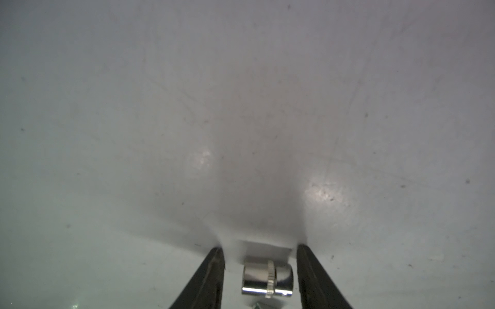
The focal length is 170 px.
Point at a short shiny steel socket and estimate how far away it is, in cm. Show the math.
Pixel: (267, 276)
Edge pixels: (243, 275), (293, 281)
Apparent size = √((293 − 243)² + (281 − 275)²) = 50 px
True size ≈ 2.7 cm
Depth = focal length × true size / apparent size = 170 × 2.7 / 50 = 9.2 cm
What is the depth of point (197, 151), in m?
0.069
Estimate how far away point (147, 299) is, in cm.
11.4
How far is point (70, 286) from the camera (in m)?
0.108
